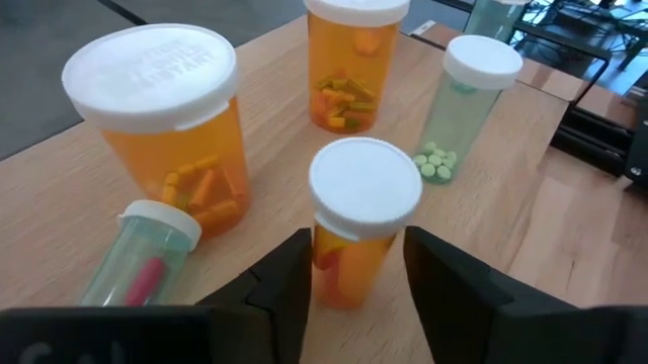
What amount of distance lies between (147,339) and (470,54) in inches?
4.83

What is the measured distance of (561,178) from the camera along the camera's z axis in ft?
1.199

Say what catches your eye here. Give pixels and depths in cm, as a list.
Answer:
- small orange bottle [359,235]: 7.2 cm
- pale green bottle [461,105]: 12.4 cm
- tall orange bottle [354,61]: 14.1 cm
- large orange bottle [163,121]: 8.2 cm

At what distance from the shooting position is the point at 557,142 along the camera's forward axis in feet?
1.292

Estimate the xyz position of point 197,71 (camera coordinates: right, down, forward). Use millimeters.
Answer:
(-35, -31, 89)

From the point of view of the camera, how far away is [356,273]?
0.091 metres

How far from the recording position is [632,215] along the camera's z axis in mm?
338

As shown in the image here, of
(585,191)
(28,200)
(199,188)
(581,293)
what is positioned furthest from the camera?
(585,191)

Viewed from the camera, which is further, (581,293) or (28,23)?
(28,23)

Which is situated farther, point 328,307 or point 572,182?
point 572,182

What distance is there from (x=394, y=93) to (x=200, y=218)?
13.7 cm

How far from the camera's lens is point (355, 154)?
8.0cm

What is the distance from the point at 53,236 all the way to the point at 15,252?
1.2 centimetres

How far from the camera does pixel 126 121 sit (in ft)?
0.262

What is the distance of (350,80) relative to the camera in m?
0.150

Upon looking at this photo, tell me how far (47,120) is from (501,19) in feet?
6.552

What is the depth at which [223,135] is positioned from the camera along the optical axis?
0.324 feet

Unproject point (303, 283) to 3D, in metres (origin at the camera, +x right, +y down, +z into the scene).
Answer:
(-0.006, 0.026, 0.086)
